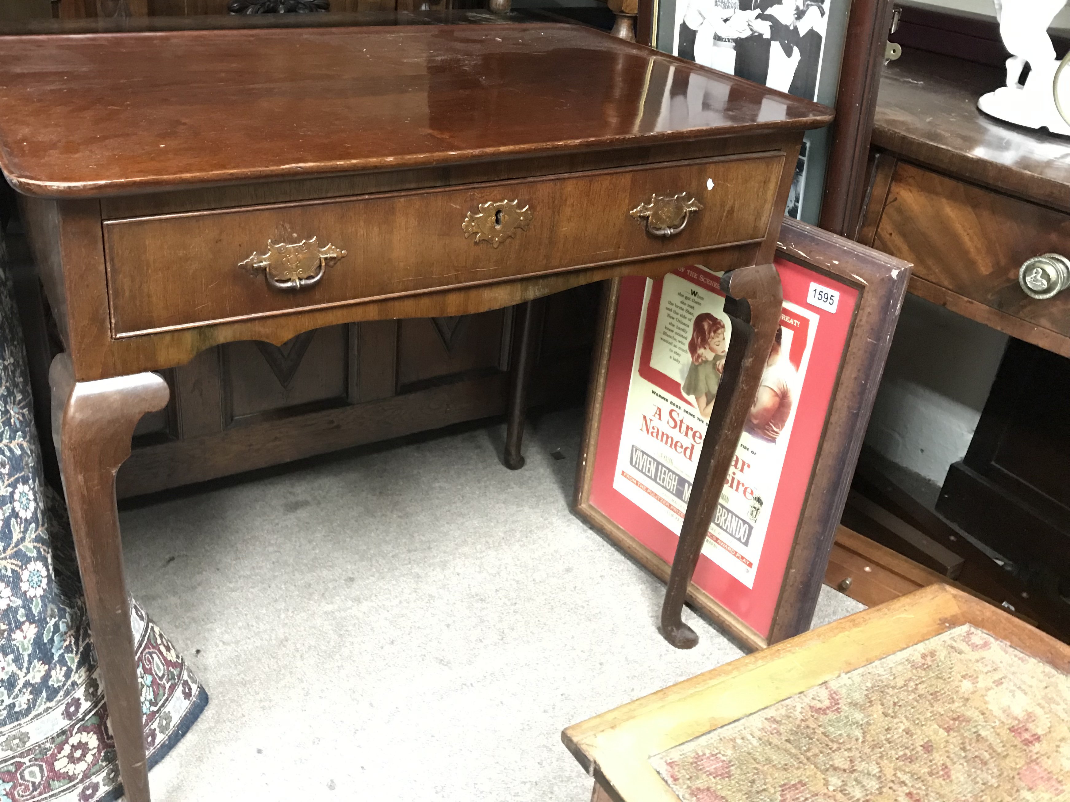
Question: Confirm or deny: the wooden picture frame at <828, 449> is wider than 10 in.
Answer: Yes

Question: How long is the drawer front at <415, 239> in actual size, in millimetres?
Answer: 623 mm

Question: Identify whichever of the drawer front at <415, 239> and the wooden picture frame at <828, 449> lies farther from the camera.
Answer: The wooden picture frame

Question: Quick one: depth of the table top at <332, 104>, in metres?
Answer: 1.418 m

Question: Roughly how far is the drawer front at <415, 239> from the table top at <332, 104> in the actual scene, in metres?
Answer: 0.169 m

